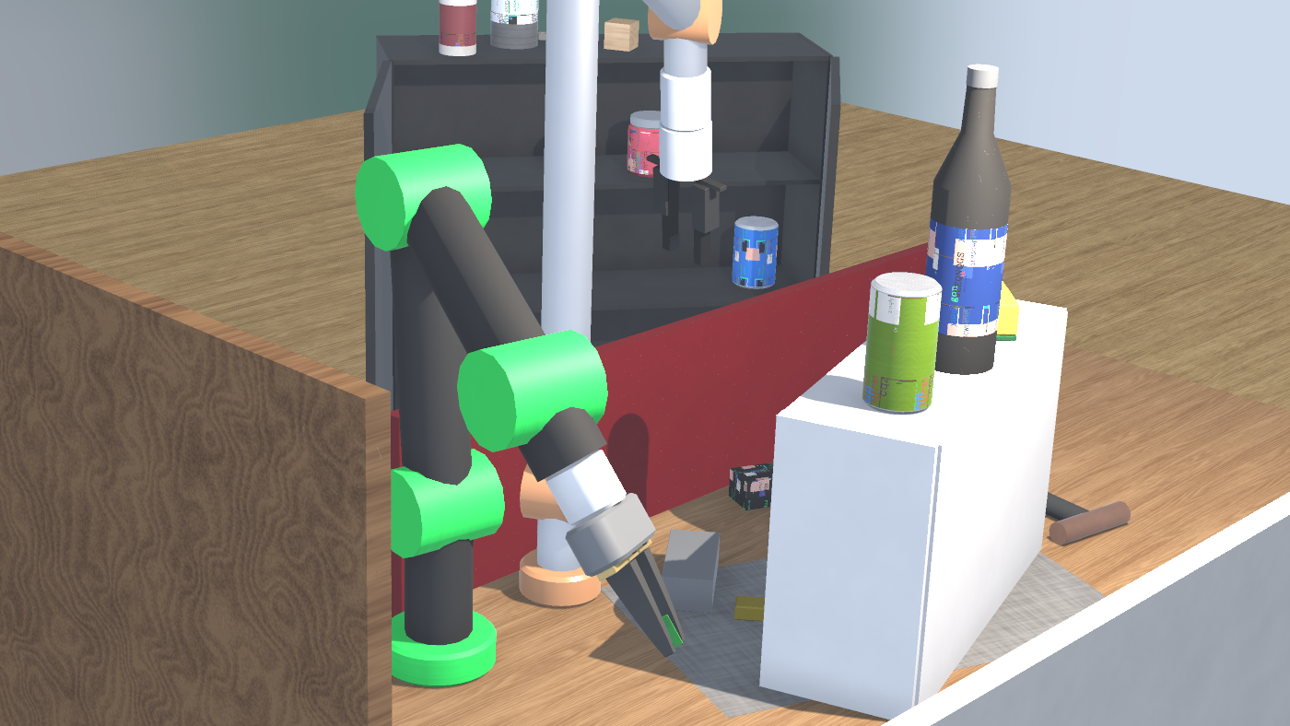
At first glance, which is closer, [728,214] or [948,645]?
[948,645]

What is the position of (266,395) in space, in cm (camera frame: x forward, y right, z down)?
(134.6, -24.2, 2.1)

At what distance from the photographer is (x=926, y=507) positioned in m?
1.923

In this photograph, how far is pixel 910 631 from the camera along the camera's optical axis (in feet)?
6.458

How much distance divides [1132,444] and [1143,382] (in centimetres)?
24.2

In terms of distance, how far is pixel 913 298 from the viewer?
1.934 meters

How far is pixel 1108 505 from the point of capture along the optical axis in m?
2.445

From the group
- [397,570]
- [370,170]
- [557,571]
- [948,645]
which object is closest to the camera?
[370,170]

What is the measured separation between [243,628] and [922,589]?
0.745 m

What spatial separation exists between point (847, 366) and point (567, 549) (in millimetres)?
356

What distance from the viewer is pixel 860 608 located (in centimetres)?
198.4

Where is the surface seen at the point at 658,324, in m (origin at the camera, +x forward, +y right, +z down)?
(3.704, 0.024, -0.067)

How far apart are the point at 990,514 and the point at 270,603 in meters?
0.943

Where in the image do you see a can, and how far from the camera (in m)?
(901, 343), 1.949 m

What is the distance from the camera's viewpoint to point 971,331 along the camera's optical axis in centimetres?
207.1

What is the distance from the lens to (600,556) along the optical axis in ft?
5.595

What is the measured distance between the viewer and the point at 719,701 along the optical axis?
202.7 cm

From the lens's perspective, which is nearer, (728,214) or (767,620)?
(767,620)

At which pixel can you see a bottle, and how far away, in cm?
(970, 233), 203.6 cm
